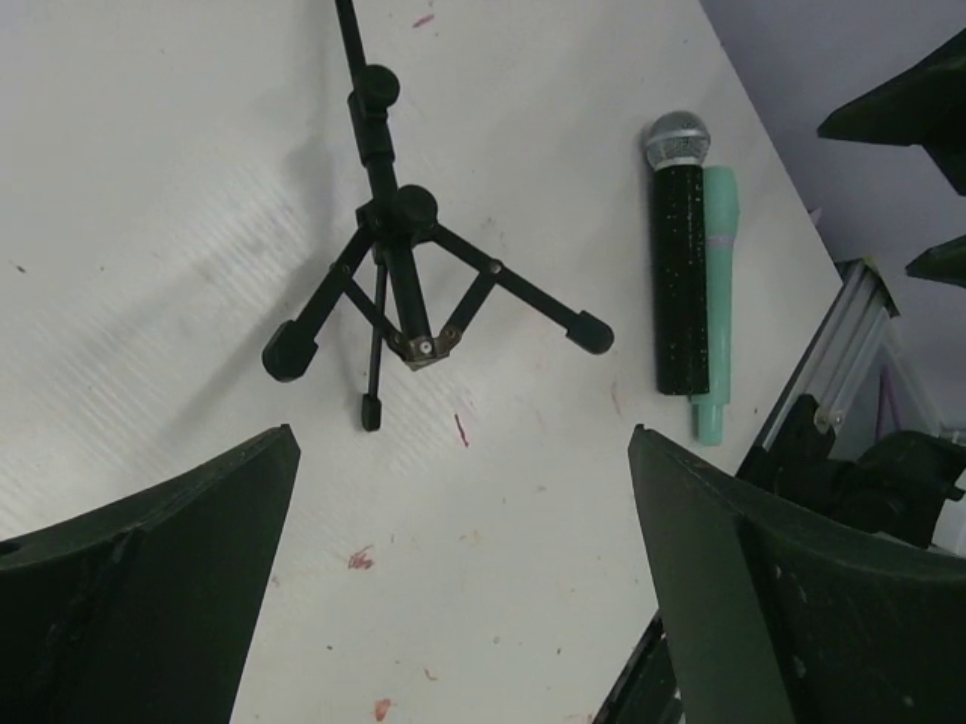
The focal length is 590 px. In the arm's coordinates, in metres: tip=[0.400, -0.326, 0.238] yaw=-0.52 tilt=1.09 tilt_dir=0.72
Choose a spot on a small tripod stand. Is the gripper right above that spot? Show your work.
Small tripod stand: pixel (397, 222)
Where the gripper would land: (272, 440)
Error right in the image ≈ 0.032 m
Error up in the image ≈ 0.103 m
Image right, in the arm's axes = (cos(yaw), sin(yaw)) = (cos(-0.52), sin(-0.52)) = (0.868, -0.497)
Image up, in the arm's axes = (-sin(yaw), cos(yaw)) = (0.497, 0.868)
Move = error right * image right + error up * image up = 0.032 * (0.868, -0.497) + 0.103 * (0.497, 0.868) = (0.079, 0.073) m
Target = tip + move = (0.400, -0.326) + (0.079, 0.073) = (0.479, -0.253) m
Length of the move = sqrt(0.079^2 + 0.073^2) = 0.108 m
Lined up (within 0.02 m)? 0.108 >= 0.02, so no
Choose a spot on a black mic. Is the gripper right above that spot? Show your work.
Black mic: pixel (679, 139)
Where the gripper would land: (272, 440)
Error right in the image ≈ 0.290 m
Error up in the image ≈ 0.235 m
Image right, in the arm's axes = (cos(yaw), sin(yaw)) = (cos(-0.52), sin(-0.52)) = (0.868, -0.497)
Image up, in the arm's axes = (-sin(yaw), cos(yaw)) = (0.497, 0.868)
Move = error right * image right + error up * image up = 0.290 * (0.868, -0.497) + 0.235 * (0.497, 0.868) = (0.369, 0.060) m
Target = tip + move = (0.400, -0.326) + (0.369, 0.060) = (0.769, -0.266) m
Length of the move = sqrt(0.369^2 + 0.060^2) = 0.374 m
Lined up (within 0.02 m)? 0.374 >= 0.02, so no
